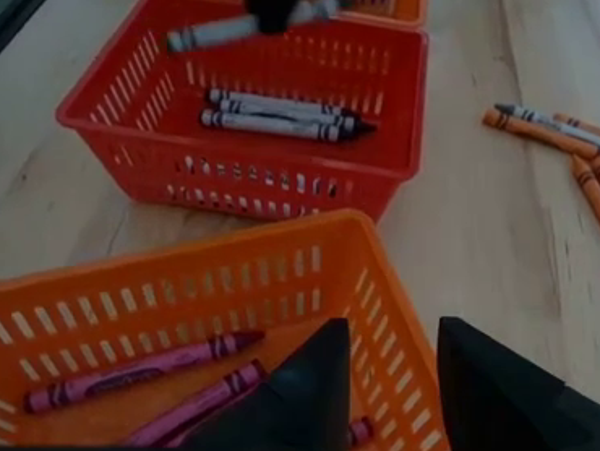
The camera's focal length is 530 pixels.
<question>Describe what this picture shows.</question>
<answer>A gripper's dark fingers reach over plastic baskets holding crayons, with more crayons lying loose nearby.</answer>
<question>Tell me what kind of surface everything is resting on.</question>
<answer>Everything is resting on a light wooden surface.</answer>
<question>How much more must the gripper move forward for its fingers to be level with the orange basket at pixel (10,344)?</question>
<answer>2.5 inches.</answer>
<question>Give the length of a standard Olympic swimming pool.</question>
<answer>50 meters</answer>
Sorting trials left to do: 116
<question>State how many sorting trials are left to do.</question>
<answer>116 trials</answer>
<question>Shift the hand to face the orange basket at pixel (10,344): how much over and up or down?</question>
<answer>Left by 5.0 inches / down by 1.6 inches.</answer>
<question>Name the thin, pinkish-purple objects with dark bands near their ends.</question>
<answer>Crayons</answer>
